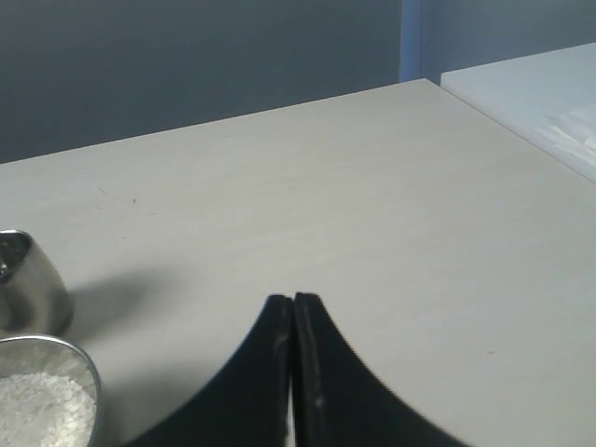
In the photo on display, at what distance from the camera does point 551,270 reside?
35.0 centimetres

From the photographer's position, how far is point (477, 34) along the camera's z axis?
1.008 m

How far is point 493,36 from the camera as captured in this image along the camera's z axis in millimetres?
1024

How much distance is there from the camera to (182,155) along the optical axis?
58.1 cm

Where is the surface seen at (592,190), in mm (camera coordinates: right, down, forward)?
(268, -12, 420)

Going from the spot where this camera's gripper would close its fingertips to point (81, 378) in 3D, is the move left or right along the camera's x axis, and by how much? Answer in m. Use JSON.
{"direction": "left", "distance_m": 0.124}

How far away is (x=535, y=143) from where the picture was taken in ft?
1.637

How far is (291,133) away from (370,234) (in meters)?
0.231

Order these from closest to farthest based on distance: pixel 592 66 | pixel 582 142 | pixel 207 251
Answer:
pixel 207 251 → pixel 582 142 → pixel 592 66

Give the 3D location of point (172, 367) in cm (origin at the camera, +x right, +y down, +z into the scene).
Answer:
(-8.6, 11.4, 32.2)

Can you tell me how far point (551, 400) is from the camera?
0.884 ft

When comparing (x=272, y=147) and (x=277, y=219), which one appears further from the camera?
(x=272, y=147)

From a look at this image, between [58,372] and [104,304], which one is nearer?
[58,372]

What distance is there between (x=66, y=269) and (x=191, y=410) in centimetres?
40.6

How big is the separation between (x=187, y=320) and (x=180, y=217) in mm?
143

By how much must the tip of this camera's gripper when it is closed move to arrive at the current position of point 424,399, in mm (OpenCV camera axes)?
(78, 86, 160)

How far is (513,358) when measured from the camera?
0.968ft

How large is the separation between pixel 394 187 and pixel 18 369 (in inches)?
13.67

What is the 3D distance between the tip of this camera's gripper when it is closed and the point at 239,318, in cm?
24.1

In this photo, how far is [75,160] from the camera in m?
0.603

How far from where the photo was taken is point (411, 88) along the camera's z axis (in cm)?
66.7

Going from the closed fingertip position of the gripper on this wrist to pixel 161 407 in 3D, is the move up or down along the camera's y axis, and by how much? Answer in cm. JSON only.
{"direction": "down", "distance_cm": 9.9}

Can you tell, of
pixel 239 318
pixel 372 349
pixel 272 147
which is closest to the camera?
pixel 372 349

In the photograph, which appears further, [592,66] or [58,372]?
[592,66]

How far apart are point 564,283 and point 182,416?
0.346m

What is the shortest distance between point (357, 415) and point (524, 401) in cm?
25.4

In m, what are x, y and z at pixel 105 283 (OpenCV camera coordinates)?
(-0.166, 0.069, 0.401)
